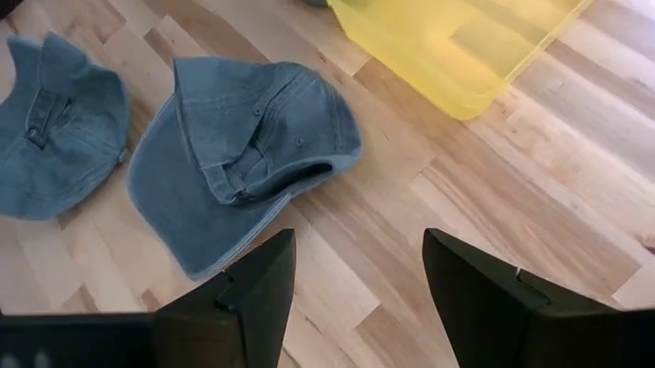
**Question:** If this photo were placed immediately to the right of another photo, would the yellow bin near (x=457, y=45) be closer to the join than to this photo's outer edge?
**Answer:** No

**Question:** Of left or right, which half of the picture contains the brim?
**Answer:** Left

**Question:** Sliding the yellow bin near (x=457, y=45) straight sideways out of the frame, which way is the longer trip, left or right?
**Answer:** Left

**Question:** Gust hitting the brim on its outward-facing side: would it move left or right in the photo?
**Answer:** Right

